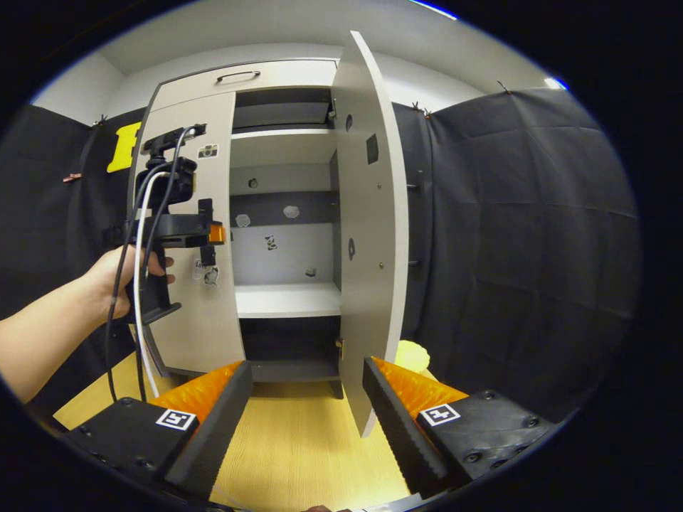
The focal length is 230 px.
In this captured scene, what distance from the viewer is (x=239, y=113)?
48.9 cm

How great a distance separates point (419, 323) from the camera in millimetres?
1077

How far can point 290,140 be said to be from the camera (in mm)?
474

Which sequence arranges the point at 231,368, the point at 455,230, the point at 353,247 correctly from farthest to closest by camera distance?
the point at 455,230
the point at 353,247
the point at 231,368

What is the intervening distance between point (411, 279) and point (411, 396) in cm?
96.7

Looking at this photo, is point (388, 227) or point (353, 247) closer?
point (388, 227)

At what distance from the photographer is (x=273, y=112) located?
0.522 m

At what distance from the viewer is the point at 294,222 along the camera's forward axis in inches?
26.85

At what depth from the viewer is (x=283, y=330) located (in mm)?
725

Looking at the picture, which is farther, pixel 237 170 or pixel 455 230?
pixel 455 230

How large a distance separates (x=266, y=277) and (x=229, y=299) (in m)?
0.280

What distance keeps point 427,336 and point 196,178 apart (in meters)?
1.183

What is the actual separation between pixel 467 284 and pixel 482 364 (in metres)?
0.428

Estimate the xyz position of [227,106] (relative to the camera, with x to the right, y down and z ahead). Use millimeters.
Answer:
(-225, -374, 342)

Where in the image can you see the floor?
(302,441)

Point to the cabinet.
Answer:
(281, 78)

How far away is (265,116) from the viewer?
1.782ft

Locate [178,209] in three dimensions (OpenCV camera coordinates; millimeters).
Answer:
(-310, -108, 350)

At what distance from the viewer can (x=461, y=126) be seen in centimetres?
80.8
